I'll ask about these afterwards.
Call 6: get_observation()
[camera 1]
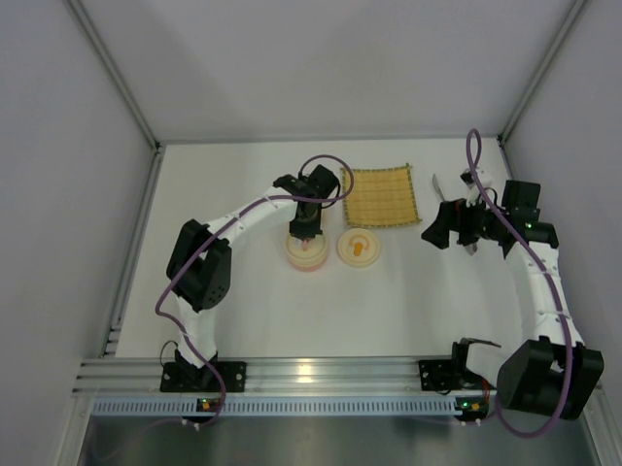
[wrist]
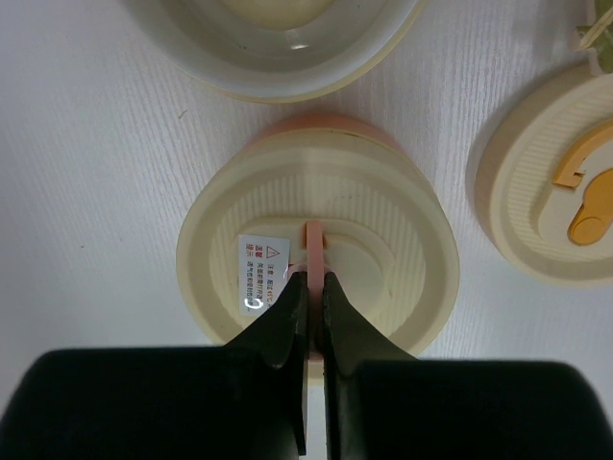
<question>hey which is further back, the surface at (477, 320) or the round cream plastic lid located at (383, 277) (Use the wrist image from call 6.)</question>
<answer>surface at (477, 320)</answer>
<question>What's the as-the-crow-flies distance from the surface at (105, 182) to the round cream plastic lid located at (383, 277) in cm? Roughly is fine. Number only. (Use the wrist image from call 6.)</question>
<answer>16</answer>
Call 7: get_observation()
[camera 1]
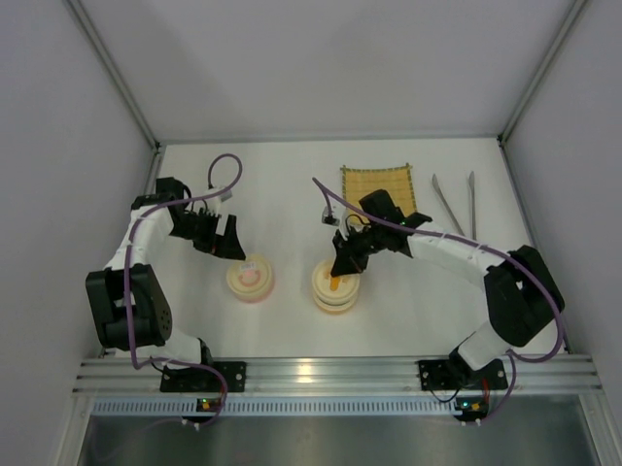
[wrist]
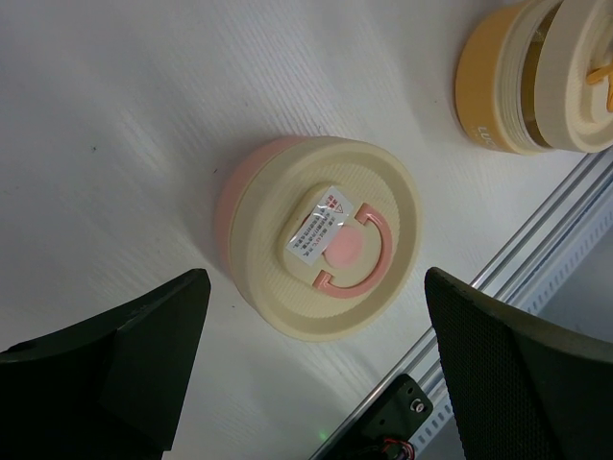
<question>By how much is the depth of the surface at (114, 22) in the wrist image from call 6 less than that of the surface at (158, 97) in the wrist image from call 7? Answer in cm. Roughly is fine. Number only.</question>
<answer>3</answer>
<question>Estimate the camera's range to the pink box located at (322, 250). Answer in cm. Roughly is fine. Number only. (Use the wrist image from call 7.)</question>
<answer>20</answer>
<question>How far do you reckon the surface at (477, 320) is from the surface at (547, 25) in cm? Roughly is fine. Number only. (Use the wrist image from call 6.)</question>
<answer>17</answer>
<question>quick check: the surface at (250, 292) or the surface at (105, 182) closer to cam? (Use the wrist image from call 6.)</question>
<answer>surface at (250, 292)</answer>
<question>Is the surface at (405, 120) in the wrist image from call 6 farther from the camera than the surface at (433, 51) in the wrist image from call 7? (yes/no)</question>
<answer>no</answer>
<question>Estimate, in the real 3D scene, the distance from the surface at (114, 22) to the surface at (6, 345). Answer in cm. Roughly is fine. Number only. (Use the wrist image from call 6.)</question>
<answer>26</answer>
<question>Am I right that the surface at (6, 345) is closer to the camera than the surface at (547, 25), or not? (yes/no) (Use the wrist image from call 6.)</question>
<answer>no</answer>
